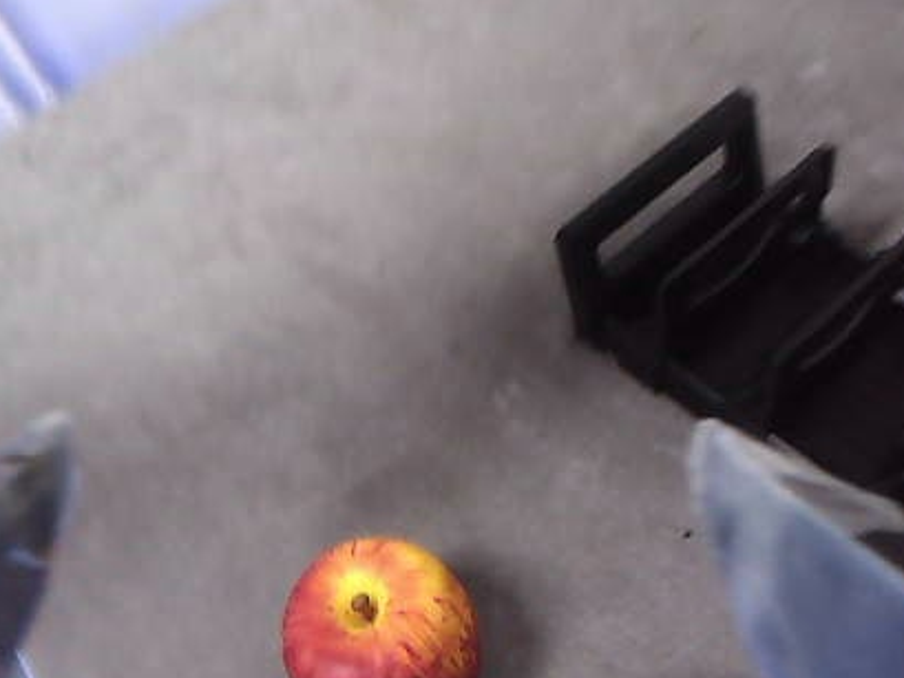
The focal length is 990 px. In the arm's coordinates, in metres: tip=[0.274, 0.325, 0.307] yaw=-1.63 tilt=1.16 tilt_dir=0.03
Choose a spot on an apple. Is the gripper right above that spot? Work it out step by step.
Apple: pixel (379, 628)
Going straight down, the gripper lands: below the image
Offset right in the image ≈ -0.050 m
Offset up in the image ≈ 0.080 m
Image right, in the arm's axes = (cos(yaw), sin(yaw)) = (cos(-1.63), sin(-1.63)) = (-0.059, -0.998)
Image up, in the arm's axes = (-sin(yaw), cos(yaw)) = (0.998, -0.059)
Move = offset right * image right + offset up * image up = -0.050 * (-0.059, -0.998) + 0.080 * (0.998, -0.059) = (0.083, 0.045) m
New position = tip + move = (0.274, 0.325) + (0.083, 0.045) = (0.357, 0.370) m
Distance to move = sqrt(0.083^2 + 0.045^2) = 0.094 m
Lined up (within 0.02 m)? 0.094 >= 0.02, so no
